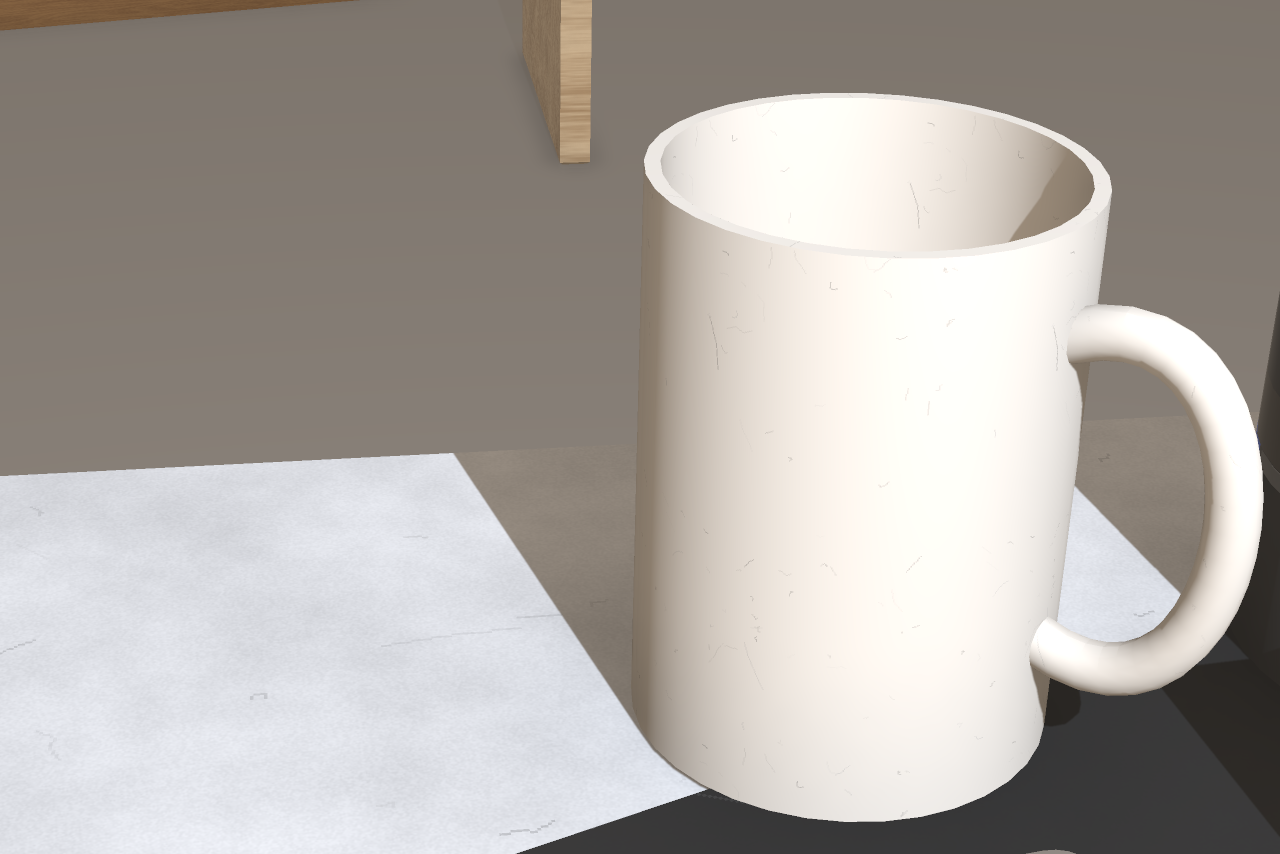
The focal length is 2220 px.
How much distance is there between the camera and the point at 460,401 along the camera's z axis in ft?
7.960

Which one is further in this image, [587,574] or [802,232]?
[587,574]

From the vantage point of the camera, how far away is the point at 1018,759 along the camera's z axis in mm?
427

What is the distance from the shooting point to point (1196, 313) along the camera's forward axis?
268.1cm

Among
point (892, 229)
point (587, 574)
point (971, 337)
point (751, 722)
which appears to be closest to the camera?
point (971, 337)

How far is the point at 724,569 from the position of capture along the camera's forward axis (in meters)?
0.399

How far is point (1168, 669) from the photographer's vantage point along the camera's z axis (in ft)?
1.313

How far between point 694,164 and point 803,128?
2.7 cm

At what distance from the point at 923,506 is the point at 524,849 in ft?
0.320

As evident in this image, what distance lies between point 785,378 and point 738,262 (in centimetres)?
2.1

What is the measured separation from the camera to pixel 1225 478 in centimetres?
37.9

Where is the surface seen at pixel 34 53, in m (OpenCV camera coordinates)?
(-0.950, -0.586, 3.474)

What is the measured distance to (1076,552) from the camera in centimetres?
50.7

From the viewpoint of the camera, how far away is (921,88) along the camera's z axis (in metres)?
3.417

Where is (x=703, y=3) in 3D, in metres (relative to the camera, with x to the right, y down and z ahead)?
(0.109, -0.726, 3.797)

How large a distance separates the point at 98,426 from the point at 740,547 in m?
2.048

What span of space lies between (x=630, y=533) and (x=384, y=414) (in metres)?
1.905

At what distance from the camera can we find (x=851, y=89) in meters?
3.405

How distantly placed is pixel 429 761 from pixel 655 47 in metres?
3.215

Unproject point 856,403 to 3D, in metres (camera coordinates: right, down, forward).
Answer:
(0.037, -0.004, 0.374)

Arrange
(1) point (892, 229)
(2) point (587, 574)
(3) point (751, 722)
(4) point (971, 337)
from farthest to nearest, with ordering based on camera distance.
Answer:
1. (2) point (587, 574)
2. (1) point (892, 229)
3. (3) point (751, 722)
4. (4) point (971, 337)

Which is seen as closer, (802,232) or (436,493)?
(802,232)
